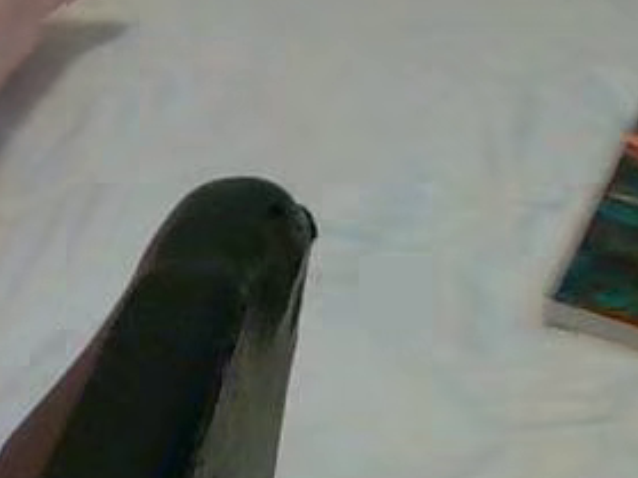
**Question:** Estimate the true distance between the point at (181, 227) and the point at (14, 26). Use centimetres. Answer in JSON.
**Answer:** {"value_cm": 40.0}

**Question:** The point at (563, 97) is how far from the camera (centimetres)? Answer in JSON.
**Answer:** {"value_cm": 52.5}

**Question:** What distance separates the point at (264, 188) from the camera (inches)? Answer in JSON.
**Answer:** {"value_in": 4.0}

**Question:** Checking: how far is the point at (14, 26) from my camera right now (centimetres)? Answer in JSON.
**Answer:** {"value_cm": 45.6}

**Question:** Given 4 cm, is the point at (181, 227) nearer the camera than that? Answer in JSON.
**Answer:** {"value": false}

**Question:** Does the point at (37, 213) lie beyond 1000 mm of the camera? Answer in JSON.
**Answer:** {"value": false}

